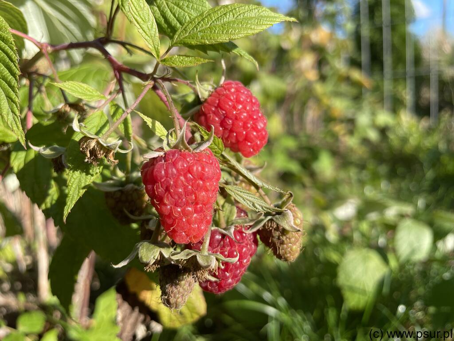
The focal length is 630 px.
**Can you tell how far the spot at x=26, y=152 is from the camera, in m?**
Roughly 0.193 metres

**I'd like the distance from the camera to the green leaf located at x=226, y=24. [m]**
Roughly 0.163 metres

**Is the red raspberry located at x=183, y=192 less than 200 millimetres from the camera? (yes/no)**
Yes

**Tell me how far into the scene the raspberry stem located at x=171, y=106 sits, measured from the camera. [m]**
Roughly 0.159 metres

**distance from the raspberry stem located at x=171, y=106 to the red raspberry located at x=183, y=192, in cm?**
Roughly 2.2 centimetres

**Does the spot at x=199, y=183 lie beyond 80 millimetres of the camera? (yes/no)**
Yes

